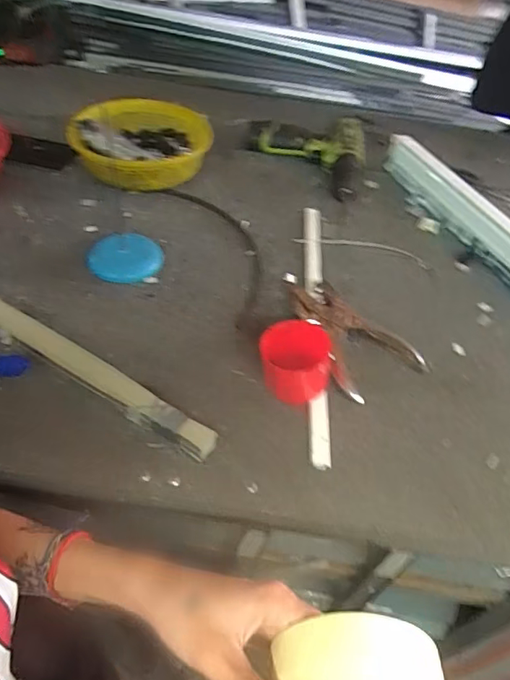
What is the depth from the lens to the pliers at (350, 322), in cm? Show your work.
Edge pixels: (286, 282), (427, 370)
Real size across the line of sight ≈ 18.4 cm
Apparent size = √((427 − 286)² + (370 − 282)²) = 166 px
Focal length ≈ 500 px
Depth = focal length × real size ÷ apparent size = 500 × 18.4 ÷ 166 = 55.4 cm
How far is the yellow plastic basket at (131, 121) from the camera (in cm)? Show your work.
Edge pixels: (66, 138), (214, 138)
Real size across the line of sight ≈ 20.9 cm
Apparent size = 214 − 66 = 148 px
Depth = focal length × real size ÷ apparent size = 500 × 20.9 ÷ 148 = 70.6 cm
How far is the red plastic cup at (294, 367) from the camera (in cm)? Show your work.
Edge pixels: (294, 318), (294, 405)
Real size across the line of sight ≈ 8.4 cm
Apparent size = 405 − 318 = 87 px
Depth = focal length × real size ÷ apparent size = 500 × 8.4 ÷ 87 = 48.3 cm
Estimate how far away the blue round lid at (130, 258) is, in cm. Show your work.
Edge pixels: (86, 258), (164, 258)
Real size across the line of sight ≈ 9.3 cm
Apparent size = 164 − 86 = 78 px
Depth = focal length × real size ÷ apparent size = 500 × 9.3 ÷ 78 = 59.6 cm
